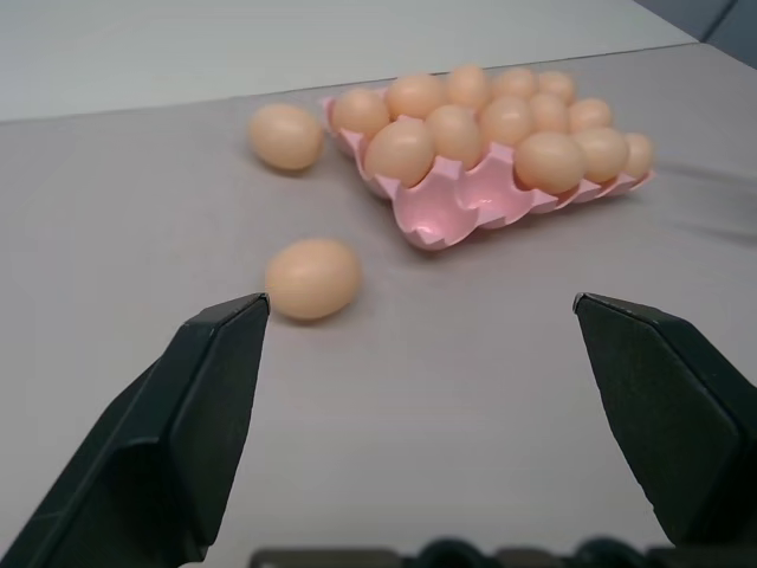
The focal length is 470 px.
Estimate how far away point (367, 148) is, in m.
0.29
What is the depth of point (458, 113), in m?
0.29
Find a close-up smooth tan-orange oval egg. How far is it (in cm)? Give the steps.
Location: (400, 153)
Edges: (371, 141), (433, 159)
Apparent size = sqrt((433 - 371)^2 + (159 - 141)^2) = 65 px
Real size ≈ 3.8 cm
Depth = focal length * real size / apparent size = 470 * 3.8 / 65 = 27.5 cm
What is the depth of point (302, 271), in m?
0.20
